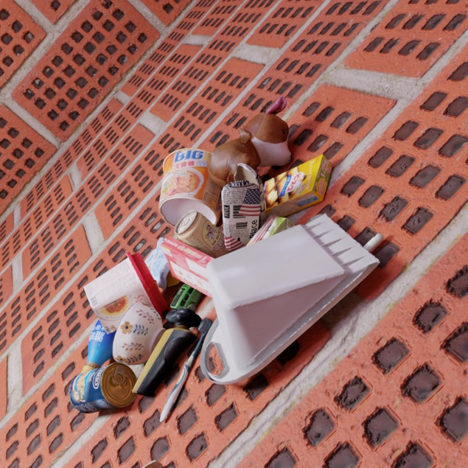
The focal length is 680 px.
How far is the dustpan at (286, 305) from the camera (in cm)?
97.6
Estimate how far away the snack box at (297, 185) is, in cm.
117.0
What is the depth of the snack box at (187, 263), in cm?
115.5
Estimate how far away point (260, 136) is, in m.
1.218
